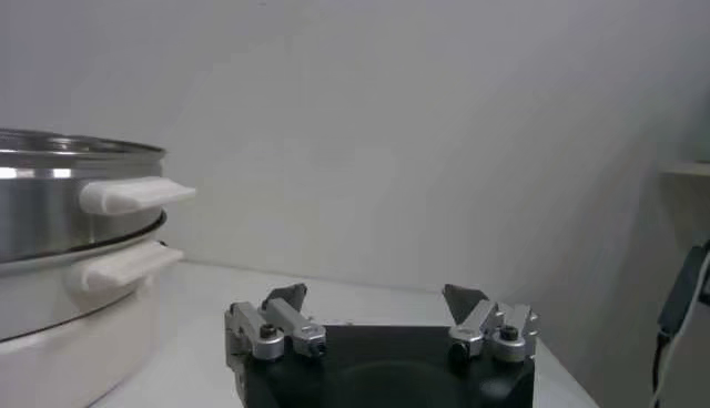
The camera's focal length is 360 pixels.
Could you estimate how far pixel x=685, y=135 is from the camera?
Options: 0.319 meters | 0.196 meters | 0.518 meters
0.518 meters

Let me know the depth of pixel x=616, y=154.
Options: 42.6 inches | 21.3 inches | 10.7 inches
21.3 inches

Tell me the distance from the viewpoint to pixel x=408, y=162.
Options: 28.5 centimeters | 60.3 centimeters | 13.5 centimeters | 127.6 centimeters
60.3 centimeters

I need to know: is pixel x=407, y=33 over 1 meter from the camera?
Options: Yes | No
No

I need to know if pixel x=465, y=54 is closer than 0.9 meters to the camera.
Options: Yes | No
Yes

